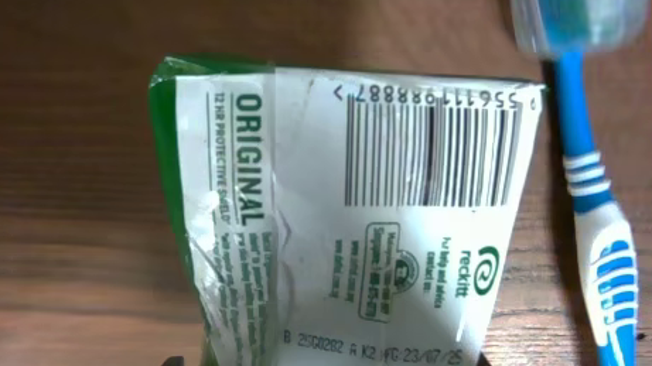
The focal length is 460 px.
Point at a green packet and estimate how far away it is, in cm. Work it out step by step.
Position in the image: (347, 173)
Edges: (185, 263), (499, 285)
Span in the image = √((499 − 185)² + (285 − 263)²) = 315 px
Real span ≈ 4.5 cm
Distance from the camera = focal length × real span / span in the image = 460 × 4.5 / 315 = 6.6 cm
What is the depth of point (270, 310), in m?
0.066
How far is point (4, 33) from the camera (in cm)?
11.7
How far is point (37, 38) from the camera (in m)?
0.117
